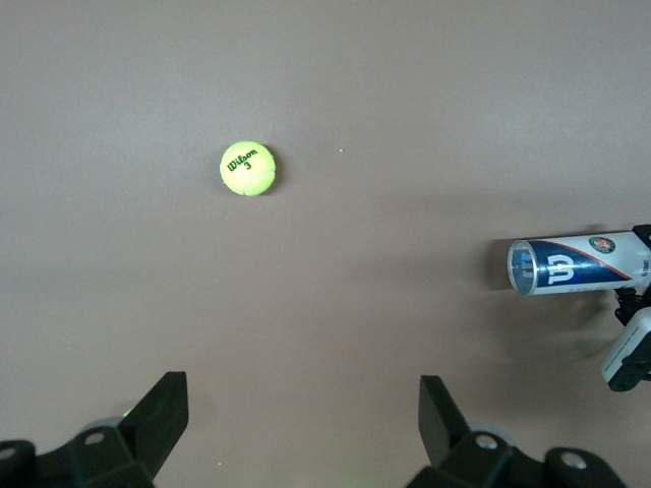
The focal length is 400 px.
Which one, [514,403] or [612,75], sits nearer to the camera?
[612,75]

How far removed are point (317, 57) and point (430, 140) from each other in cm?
18.4

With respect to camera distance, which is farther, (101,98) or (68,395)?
(68,395)

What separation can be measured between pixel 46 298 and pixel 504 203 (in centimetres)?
67.8

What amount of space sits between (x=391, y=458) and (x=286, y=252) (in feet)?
1.236

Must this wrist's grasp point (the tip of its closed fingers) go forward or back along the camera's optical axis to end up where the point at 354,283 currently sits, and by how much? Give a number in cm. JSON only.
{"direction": "forward", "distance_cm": 40.8}

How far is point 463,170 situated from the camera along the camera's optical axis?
0.537m

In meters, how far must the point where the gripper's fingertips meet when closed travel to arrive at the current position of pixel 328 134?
0.423

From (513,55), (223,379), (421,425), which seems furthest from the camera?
(223,379)

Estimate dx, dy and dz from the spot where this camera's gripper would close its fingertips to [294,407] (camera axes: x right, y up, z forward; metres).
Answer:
(-0.043, -0.186, 0.451)

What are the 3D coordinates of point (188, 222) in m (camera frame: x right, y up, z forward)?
(-0.197, 0.037, 0.555)

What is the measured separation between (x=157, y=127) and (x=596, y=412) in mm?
781

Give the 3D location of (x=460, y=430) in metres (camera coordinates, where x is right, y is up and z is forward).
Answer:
(0.038, -0.053, 0.114)

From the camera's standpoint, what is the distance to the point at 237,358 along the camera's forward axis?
1.963 ft

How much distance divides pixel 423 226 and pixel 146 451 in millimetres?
482

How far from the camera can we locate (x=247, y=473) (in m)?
0.642

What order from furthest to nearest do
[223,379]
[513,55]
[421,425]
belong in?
[223,379]
[513,55]
[421,425]

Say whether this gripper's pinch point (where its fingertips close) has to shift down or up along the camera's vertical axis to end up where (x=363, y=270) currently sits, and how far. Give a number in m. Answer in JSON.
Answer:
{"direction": "up", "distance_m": 0.030}

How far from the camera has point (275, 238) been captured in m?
0.559

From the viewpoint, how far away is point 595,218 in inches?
21.64

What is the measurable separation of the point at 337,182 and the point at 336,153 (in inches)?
1.56

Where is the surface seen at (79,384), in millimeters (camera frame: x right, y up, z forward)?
(-389, -213, 610)

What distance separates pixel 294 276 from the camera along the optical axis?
1.870ft

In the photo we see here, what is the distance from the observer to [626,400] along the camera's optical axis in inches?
23.98

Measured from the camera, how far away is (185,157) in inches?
21.10

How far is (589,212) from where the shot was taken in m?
0.548
